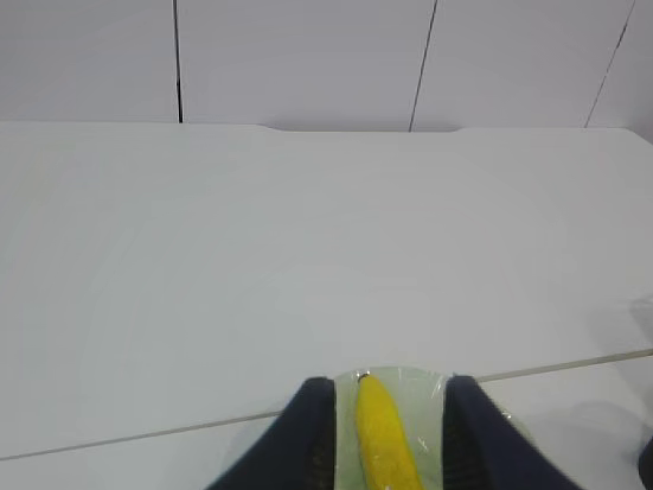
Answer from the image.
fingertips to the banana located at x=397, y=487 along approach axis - 24.4cm
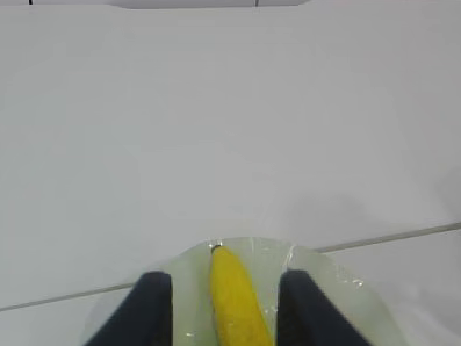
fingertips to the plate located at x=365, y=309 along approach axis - 29.5cm
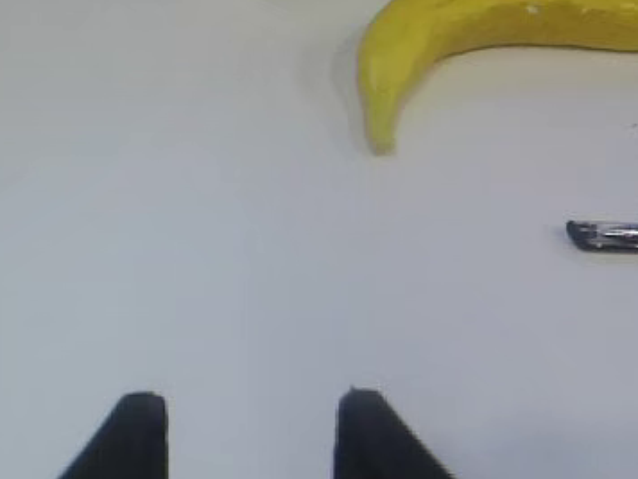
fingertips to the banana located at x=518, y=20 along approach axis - 36.7cm
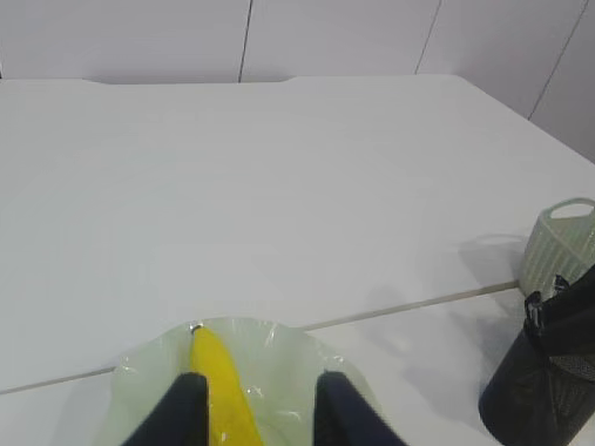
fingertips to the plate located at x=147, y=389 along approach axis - 28.8cm
